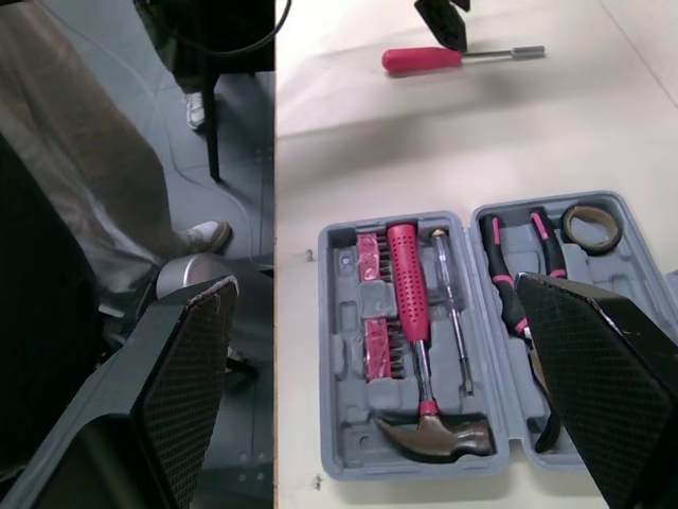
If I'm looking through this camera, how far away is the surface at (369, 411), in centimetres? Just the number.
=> 28.6
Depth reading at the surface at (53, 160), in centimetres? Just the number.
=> 68.5
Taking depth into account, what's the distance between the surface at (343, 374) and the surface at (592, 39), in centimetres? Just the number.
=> 44.4
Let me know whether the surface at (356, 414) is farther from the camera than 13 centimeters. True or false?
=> true
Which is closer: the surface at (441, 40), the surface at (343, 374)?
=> surface at (343, 374)
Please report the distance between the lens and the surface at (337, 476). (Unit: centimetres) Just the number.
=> 26.4
